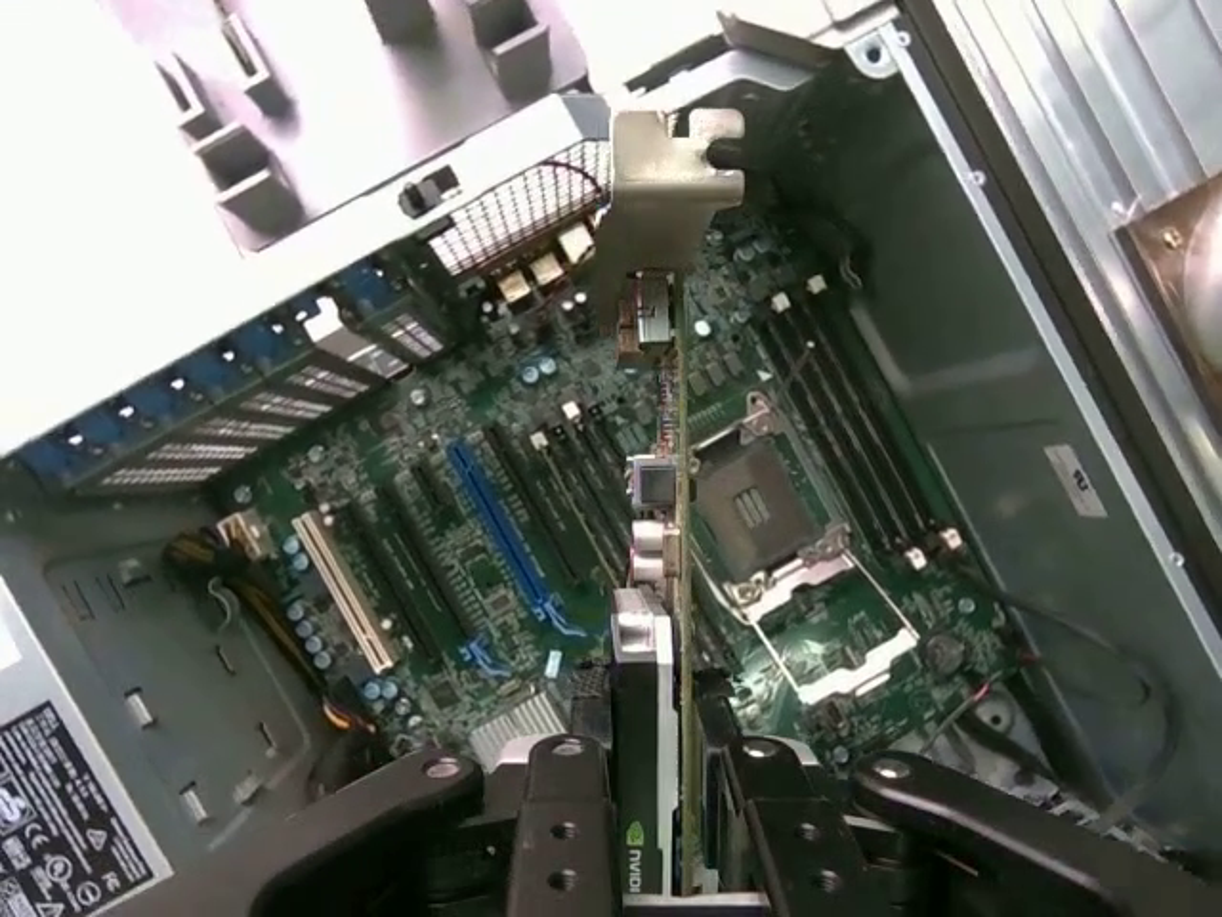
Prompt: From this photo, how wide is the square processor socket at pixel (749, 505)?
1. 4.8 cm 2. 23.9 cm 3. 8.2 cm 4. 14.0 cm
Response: 1

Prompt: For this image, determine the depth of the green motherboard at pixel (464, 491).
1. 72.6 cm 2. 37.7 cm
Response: 2

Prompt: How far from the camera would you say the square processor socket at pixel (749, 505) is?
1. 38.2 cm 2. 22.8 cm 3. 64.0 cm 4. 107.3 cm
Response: 1

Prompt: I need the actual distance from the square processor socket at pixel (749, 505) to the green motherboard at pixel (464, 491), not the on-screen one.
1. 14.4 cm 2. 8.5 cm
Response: 1

